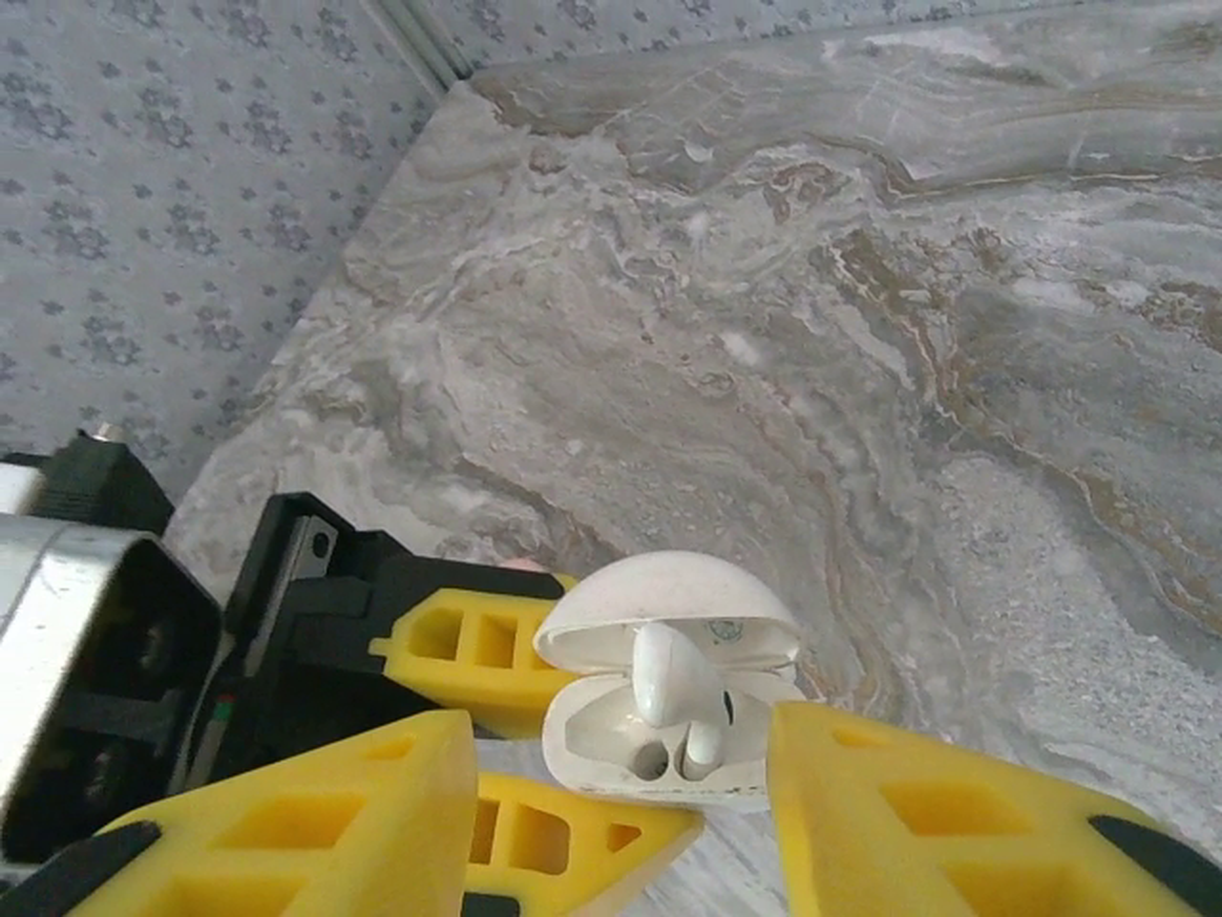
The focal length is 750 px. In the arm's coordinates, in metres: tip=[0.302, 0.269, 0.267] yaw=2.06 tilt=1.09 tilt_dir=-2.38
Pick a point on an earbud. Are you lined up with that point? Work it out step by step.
Earbud: pixel (676, 682)
Where the gripper would land, going straight down: (724, 786)
Error right in the image ≈ -0.001 m
Error up in the image ≈ 0.013 m
Image right, in the arm's axes = (cos(yaw), sin(yaw)) = (cos(2.06), sin(2.06)) = (-0.470, 0.883)
Image up, in the arm's axes = (-sin(yaw), cos(yaw)) = (-0.883, -0.470)
Move = error right * image right + error up * image up = -0.001 * (-0.470, 0.883) + 0.013 * (-0.883, -0.470) = (-0.011, -0.007) m
New position = tip + move = (0.302, 0.269) + (-0.011, -0.007) = (0.291, 0.262) m
Distance to move = sqrt((-0.011)^2 + (-0.007)^2) = 0.013 m
Lined up (within 0.02 m)? 0.013 < 0.02, so yes
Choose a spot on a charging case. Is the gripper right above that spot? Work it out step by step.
Charging case: pixel (600, 749)
Where the gripper would land, going straight down: (724, 786)
Error right in the image ≈ -0.021 m
Error up in the image ≈ 0.008 m
Image right, in the arm's axes = (cos(yaw), sin(yaw)) = (cos(2.06), sin(2.06)) = (-0.470, 0.883)
Image up, in the arm's axes = (-sin(yaw), cos(yaw)) = (-0.883, -0.470)
Move = error right * image right + error up * image up = -0.021 * (-0.470, 0.883) + 0.008 * (-0.883, -0.470) = (0.003, -0.022) m
New position = tip + move = (0.302, 0.269) + (0.003, -0.022) = (0.305, 0.247) m
Distance to move = sqrt(0.003^2 + (-0.022)^2) = 0.022 m
Lined up (within 0.02 m)? 0.022 >= 0.02, so no
